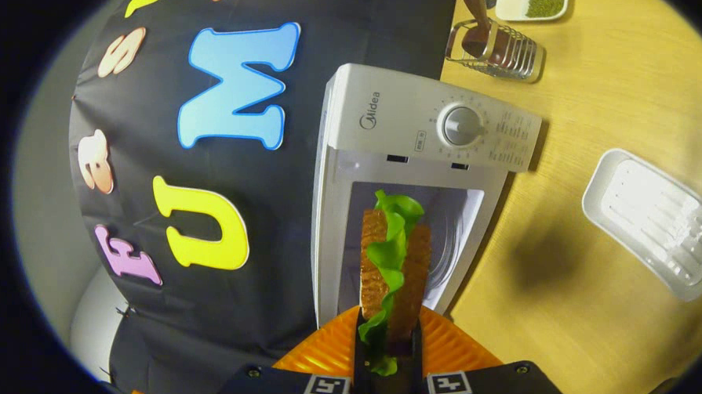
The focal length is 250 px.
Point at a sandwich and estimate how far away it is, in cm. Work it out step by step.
Pixel: (395, 251)
Edge pixels: (360, 282), (425, 284)
Apparent size = sqrt((425 - 360)**2 + (284 - 282)**2) = 65 px
Physical size ~ 3.1 cm
Distance = focal length * physical size / apparent size = 250 * 3.1 / 65 = 11.9 cm
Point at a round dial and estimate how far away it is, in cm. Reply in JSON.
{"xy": [462, 122], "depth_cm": 20.5}
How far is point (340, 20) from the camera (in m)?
0.41
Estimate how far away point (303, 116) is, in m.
0.51
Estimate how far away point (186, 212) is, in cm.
51.9
